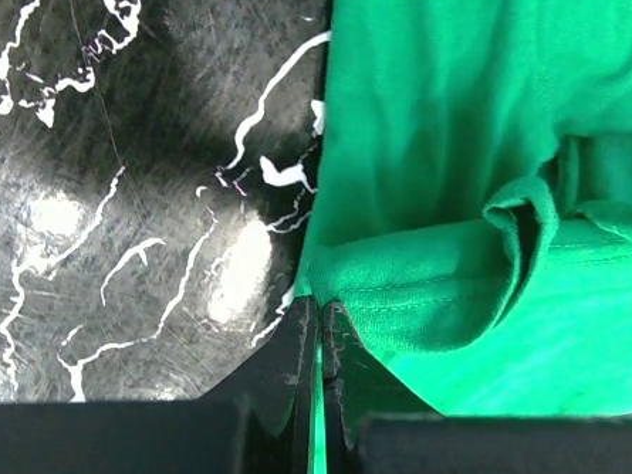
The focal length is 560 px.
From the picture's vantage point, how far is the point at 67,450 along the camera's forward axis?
33 mm

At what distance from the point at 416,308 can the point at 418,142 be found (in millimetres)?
52

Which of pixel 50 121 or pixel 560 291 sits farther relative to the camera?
pixel 560 291

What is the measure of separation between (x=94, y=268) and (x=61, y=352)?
32mm

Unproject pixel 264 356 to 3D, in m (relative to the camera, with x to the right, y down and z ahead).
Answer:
(-0.009, 0.022, 0.100)

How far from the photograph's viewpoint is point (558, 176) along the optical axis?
204 mm

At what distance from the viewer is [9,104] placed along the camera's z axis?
132mm

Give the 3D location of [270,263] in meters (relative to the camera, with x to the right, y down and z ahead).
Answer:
(-0.015, 0.009, 0.187)

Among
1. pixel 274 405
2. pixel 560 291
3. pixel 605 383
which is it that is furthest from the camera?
pixel 605 383

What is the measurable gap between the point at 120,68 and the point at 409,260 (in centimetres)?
9.3

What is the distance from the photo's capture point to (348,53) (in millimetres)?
155

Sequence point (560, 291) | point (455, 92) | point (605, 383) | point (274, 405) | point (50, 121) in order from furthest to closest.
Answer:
point (605, 383) > point (560, 291) > point (455, 92) > point (50, 121) > point (274, 405)

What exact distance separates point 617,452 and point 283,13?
13.7 centimetres

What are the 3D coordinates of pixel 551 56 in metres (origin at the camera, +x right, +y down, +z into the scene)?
(0.074, -0.057, 0.173)

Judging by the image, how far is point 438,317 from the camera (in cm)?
16.6

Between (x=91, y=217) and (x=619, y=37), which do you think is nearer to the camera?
(x=91, y=217)

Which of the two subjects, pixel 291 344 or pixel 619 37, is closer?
pixel 291 344

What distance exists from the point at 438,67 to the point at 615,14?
0.216 feet

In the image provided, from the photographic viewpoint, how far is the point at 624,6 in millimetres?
175

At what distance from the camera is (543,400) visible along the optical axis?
0.825 ft

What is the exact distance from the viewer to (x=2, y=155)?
13.7 centimetres

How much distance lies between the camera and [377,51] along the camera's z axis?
0.511ft

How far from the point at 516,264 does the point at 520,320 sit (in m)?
0.048
